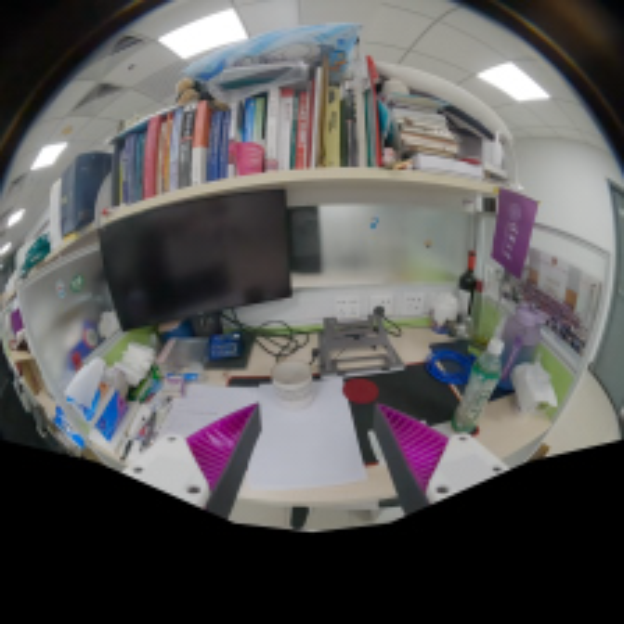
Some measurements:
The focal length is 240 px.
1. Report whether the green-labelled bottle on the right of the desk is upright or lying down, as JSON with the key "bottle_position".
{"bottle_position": "upright"}
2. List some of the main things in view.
monitor, books, cup, paper, bottles, cables, red disc, purple pennant
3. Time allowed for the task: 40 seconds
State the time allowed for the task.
40 seconds
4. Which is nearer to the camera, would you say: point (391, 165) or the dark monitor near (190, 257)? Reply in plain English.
Between point (391, 165) and the dark monitor near (190, 257), the one closer to the camera is point (391, 165).
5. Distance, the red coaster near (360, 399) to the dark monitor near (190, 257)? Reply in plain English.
The red coaster near (360, 399) and the dark monitor near (190, 257) sit about 55.8 centimeters from each other.
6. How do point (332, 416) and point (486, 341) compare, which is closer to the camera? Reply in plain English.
From the camera's viewpoint, the closer of point (332, 416) and point (486, 341) is point (332, 416).
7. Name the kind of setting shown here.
an office cubicle
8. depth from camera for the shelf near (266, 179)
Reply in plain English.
Seen from the camera, the shelf near (266, 179) lies at a depth of 42.7 centimeters.
